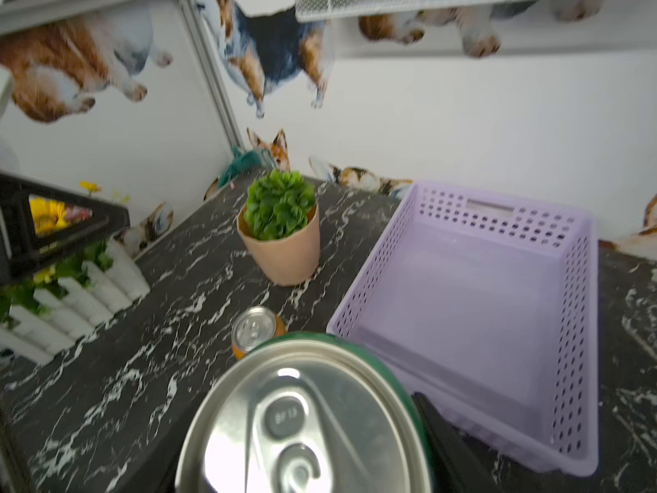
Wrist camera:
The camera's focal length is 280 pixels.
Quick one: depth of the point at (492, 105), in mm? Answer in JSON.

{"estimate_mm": 466}

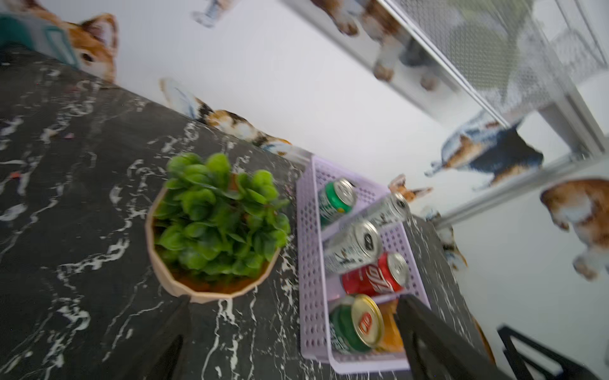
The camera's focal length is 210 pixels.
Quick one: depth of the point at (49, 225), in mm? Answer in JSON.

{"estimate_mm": 248}

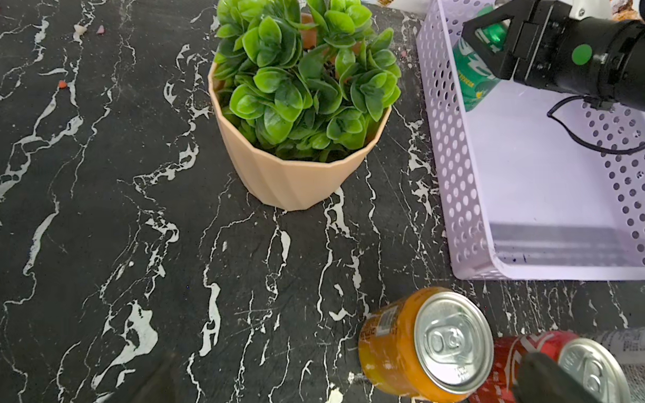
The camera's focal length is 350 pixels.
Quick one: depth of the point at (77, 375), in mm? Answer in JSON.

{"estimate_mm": 284}

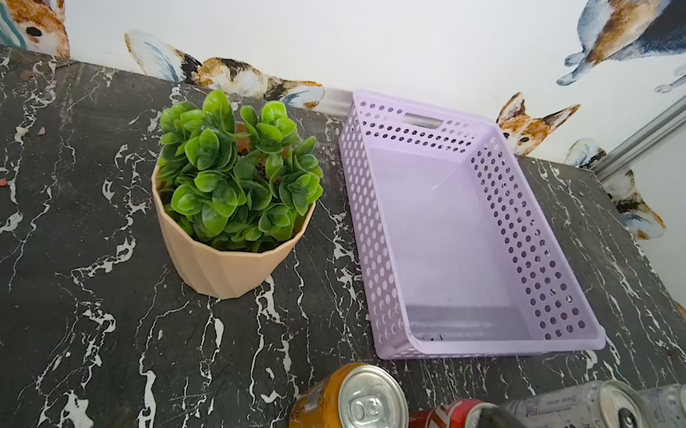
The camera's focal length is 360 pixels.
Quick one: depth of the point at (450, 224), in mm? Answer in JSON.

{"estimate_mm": 552}

